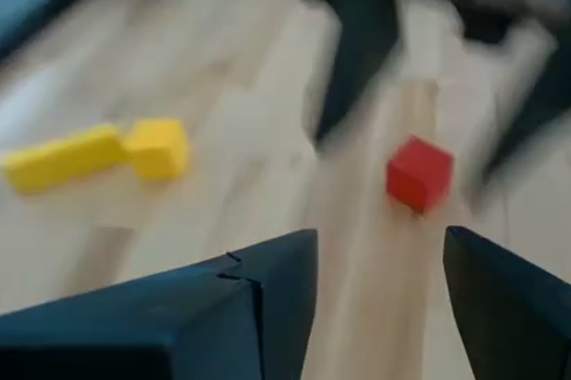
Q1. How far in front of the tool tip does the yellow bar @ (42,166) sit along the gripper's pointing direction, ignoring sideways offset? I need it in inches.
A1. 7.4in

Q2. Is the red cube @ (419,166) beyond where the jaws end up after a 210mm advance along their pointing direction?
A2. No

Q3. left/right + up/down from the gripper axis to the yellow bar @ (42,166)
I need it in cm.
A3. 21.1cm to the left, 4.5cm down

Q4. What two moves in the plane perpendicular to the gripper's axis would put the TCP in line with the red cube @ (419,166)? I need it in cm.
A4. 3.7cm to the right, 3.4cm down

